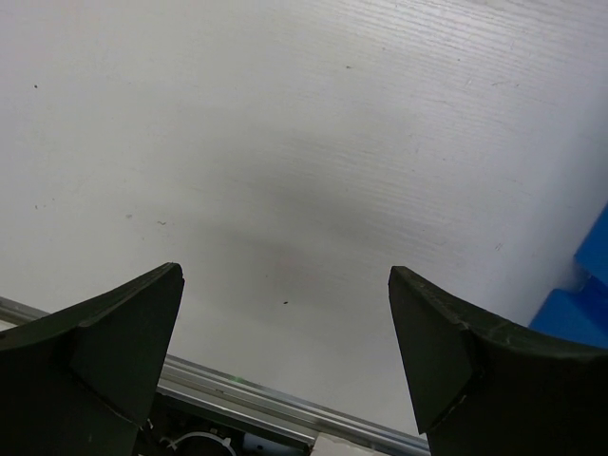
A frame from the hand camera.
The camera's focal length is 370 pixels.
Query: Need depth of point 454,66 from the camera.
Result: Approx. 24.5 cm
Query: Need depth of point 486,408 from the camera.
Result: Approx. 7.2 cm
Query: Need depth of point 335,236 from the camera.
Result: Approx. 29.8 cm
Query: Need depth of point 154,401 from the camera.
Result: Approx. 38.3 cm
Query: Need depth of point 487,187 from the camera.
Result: Approx. 26.7 cm
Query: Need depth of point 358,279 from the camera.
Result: Approx. 30.8 cm
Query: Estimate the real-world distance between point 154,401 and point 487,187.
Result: Approx. 37.1 cm
